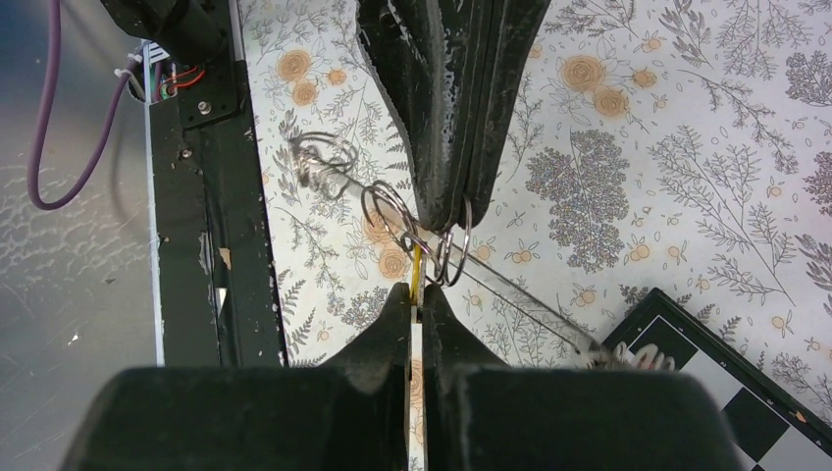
Distance from the claw tips to the chessboard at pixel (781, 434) is estimated at 307 millimeters.
